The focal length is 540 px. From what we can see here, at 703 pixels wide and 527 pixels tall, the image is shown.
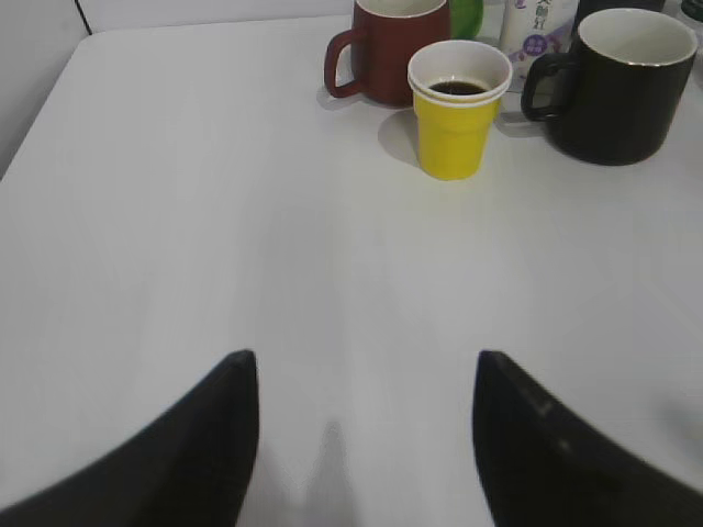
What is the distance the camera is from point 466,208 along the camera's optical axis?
1.306 feet

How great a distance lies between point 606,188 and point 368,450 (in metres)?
0.264

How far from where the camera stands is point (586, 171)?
1.369ft

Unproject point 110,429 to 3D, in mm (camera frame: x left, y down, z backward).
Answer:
(132, 101, -297)

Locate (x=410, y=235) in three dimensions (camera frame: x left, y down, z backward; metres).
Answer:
(-0.042, -0.007, -0.382)

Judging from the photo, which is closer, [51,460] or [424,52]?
[51,460]

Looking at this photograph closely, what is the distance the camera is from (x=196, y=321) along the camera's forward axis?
342 mm

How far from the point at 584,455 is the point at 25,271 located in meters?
0.397

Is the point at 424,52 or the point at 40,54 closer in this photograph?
the point at 424,52

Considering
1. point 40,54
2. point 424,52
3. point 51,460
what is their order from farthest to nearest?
point 40,54 → point 424,52 → point 51,460

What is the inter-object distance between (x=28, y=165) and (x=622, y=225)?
0.469 metres

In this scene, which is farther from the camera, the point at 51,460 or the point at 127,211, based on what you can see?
the point at 127,211

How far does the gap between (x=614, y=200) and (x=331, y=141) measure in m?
0.225

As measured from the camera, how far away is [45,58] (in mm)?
546

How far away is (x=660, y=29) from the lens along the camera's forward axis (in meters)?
0.398

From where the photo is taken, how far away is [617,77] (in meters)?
0.371

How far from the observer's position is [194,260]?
376 mm

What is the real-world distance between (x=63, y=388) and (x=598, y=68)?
15.79 inches

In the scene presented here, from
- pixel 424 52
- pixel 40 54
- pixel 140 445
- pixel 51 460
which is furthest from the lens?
pixel 40 54

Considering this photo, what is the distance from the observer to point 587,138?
412 millimetres

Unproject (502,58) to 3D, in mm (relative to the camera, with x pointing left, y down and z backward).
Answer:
(-105, -130, -379)

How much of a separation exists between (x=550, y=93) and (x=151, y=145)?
0.338 meters

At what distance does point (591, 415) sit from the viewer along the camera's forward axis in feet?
0.946
